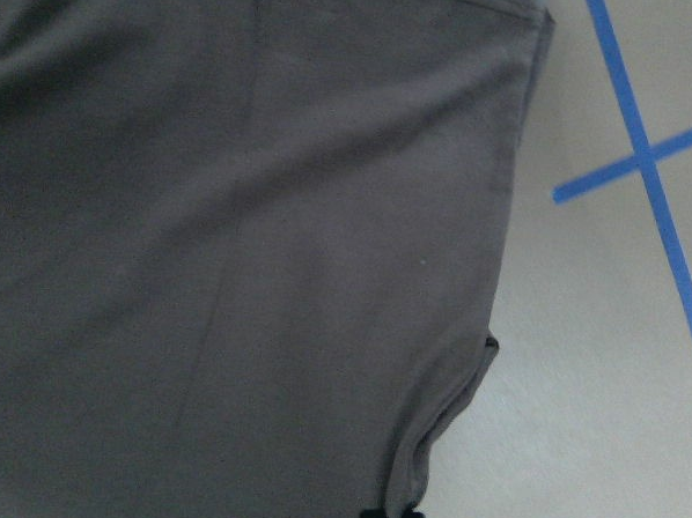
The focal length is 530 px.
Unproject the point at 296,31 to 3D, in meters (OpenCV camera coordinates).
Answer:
(-0.024, -0.112, 0.263)

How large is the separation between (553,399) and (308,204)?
0.617ft

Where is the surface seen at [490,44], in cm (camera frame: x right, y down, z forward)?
(7.3, -10.9, 27.2)

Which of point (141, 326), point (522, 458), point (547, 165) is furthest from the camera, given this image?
point (522, 458)

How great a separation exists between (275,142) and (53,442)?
169mm

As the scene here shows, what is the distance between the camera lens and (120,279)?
24.5 cm

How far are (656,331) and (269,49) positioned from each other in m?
0.276

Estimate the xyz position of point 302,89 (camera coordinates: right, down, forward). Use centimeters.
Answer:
(-2.1, -8.3, 26.0)

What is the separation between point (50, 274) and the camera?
0.809 ft

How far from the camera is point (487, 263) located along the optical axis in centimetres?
26.7

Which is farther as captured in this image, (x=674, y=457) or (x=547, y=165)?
(x=674, y=457)

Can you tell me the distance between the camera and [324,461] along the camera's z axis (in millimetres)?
242

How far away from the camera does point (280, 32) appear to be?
0.857 ft

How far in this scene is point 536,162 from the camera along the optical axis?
0.962ft

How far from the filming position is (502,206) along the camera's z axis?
275mm

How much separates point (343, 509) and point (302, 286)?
10.1 cm

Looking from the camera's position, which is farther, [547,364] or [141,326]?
[547,364]

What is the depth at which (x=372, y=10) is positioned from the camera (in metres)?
0.267

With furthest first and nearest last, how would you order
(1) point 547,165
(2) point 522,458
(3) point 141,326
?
(2) point 522,458 > (1) point 547,165 > (3) point 141,326

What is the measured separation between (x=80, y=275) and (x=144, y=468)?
9.3 centimetres

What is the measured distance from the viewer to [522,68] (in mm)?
275

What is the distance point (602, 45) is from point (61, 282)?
30.2cm
